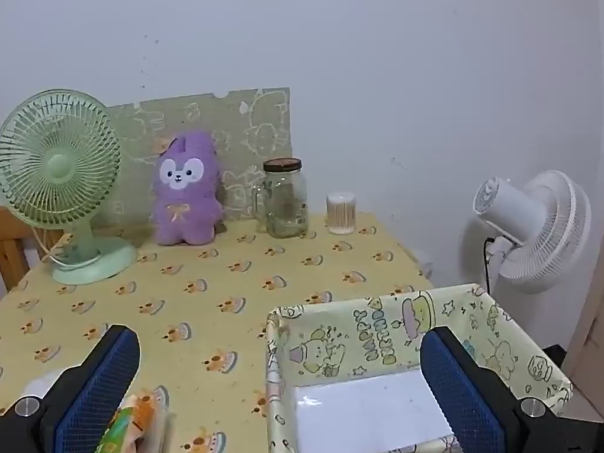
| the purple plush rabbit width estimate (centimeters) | 12 |
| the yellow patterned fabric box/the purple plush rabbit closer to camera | yellow patterned fabric box |
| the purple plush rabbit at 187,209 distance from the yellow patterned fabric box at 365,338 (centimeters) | 46 |
